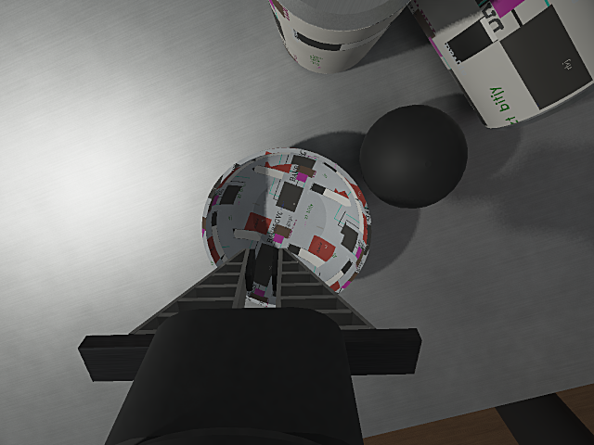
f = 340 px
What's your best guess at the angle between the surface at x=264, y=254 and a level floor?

Approx. 38 deg

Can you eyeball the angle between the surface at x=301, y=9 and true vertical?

Approx. 45 deg

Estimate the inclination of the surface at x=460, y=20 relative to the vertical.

Approx. 35 deg

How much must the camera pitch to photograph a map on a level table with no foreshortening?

Approx. 17 deg

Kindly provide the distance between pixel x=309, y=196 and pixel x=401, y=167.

Approx. 8.4 centimetres

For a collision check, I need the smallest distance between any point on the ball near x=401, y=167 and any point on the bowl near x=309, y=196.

Approx. 0.6 centimetres

